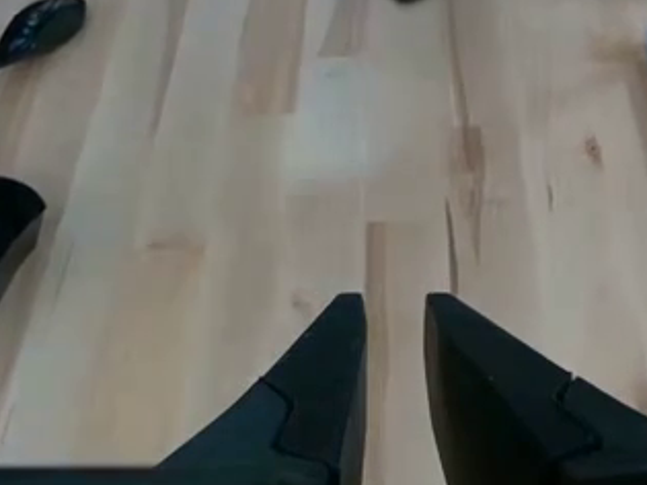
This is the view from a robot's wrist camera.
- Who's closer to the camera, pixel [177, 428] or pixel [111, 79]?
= pixel [177, 428]
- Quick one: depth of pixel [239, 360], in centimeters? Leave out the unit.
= 32.9
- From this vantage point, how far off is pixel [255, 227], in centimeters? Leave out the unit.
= 36.9
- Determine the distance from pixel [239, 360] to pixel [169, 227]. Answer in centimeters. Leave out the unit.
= 9.3
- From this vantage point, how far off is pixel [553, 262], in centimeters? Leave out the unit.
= 33.5
